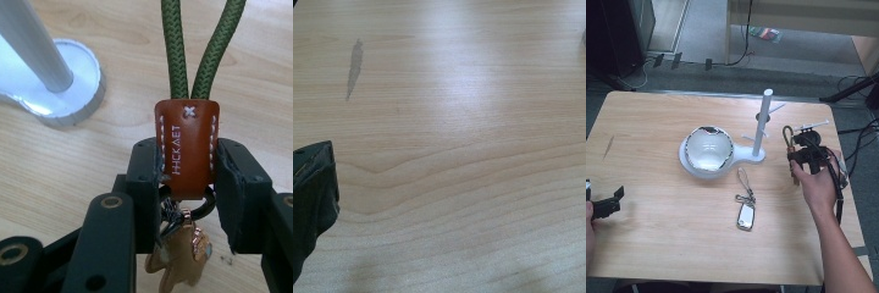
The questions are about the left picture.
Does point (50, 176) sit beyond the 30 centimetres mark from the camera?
No
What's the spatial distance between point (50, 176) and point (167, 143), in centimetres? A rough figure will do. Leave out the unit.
12
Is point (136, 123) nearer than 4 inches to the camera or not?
No
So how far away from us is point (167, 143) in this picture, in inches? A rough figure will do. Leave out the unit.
4
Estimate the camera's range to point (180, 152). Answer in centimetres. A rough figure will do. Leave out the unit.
9
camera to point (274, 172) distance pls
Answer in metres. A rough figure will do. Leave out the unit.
0.17
